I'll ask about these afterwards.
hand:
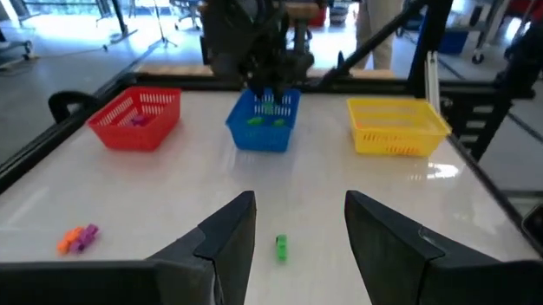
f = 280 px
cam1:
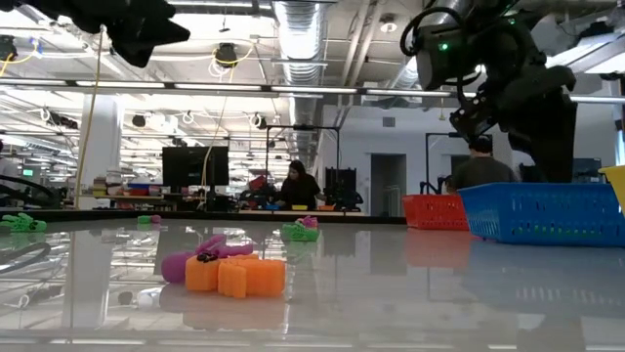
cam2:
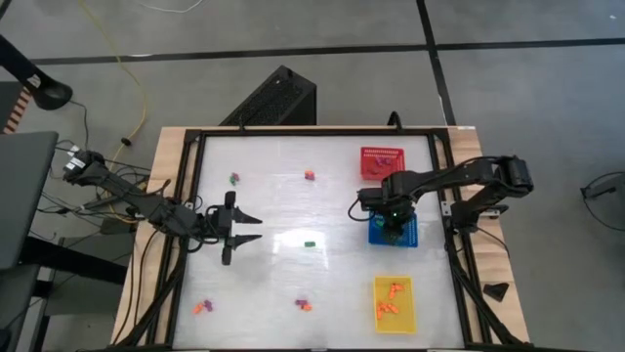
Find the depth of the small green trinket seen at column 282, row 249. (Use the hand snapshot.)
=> 32.8 cm.
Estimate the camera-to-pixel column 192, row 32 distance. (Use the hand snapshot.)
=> 447.4 cm.
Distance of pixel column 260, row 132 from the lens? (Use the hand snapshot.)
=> 47.0 cm.
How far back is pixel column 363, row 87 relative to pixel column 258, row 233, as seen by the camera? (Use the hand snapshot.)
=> 32.8 cm.
